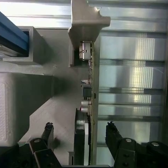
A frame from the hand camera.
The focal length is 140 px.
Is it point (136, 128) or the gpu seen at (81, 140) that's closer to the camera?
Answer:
gpu seen at (81, 140)
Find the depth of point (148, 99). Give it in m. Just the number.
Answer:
0.202
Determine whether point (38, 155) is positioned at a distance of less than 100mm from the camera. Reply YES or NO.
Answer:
YES
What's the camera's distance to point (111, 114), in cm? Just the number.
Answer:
20.1
